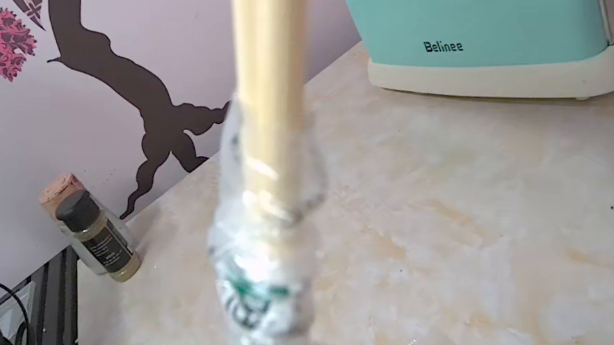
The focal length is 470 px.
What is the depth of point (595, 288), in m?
0.272
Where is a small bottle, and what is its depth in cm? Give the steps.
Location: (96, 231)
Edges: (71, 194), (127, 279)
Apparent size = sqrt((127 - 71)**2 + (279 - 194)**2) = 102 px
Physical size ~ 11.2 cm
Depth = focal length * physical size / apparent size = 470 * 11.2 / 102 = 51.6 cm
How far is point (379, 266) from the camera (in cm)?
36.8
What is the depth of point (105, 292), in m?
0.552
